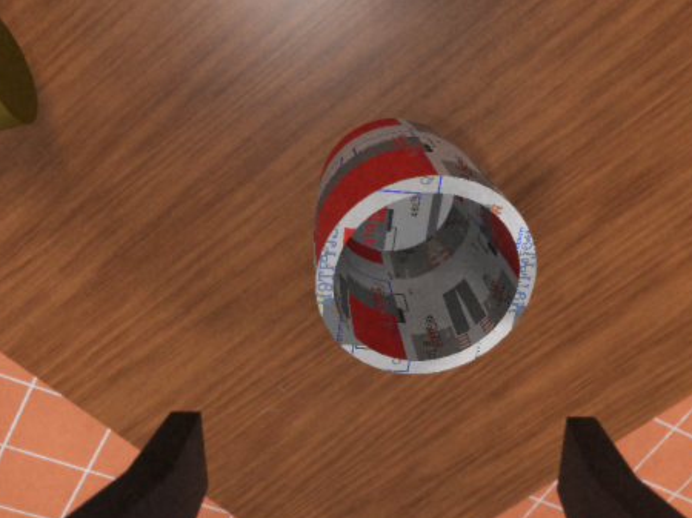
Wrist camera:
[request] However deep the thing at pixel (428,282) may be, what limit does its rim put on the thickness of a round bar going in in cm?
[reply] 5.0 centimeters.
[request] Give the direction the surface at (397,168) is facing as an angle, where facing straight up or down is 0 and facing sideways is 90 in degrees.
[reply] 89°.
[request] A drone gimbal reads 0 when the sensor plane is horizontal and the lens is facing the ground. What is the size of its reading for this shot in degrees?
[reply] 27°.
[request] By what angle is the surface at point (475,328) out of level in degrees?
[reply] 89°.
